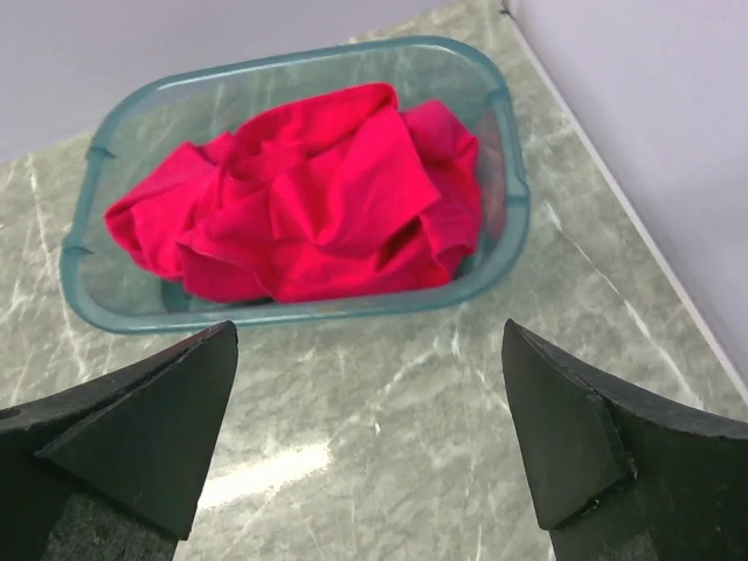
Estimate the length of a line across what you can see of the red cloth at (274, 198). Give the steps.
Physical span ~ 31.9 cm
Edges: (105, 216), (475, 178)
Apparent span = sqrt((475 - 105)**2 + (216 - 178)**2) = 372 px
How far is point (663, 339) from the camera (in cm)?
35.2
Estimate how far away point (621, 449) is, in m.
0.07
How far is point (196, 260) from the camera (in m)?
0.35
